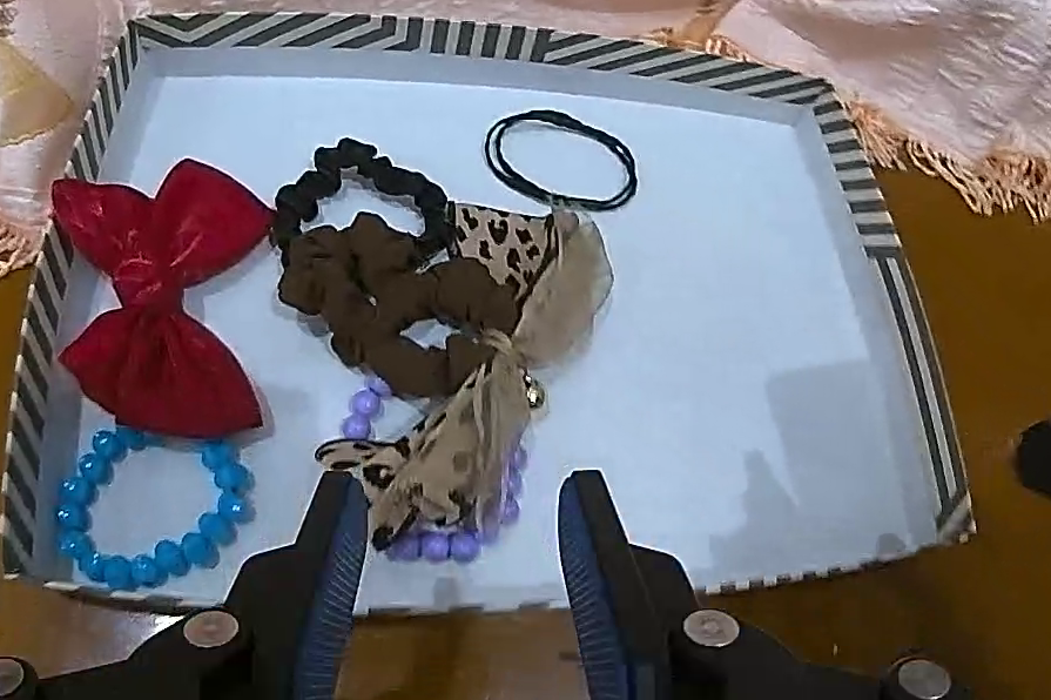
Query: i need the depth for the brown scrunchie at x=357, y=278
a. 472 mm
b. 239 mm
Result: b. 239 mm
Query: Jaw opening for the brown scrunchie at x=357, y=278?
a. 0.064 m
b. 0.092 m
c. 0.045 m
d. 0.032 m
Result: c. 0.045 m
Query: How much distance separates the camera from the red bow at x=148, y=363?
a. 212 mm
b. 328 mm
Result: a. 212 mm
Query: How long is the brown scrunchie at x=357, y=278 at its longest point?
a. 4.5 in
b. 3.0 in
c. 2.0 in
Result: b. 3.0 in
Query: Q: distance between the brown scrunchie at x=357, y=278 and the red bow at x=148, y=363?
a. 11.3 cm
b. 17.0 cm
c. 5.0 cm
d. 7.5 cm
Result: d. 7.5 cm
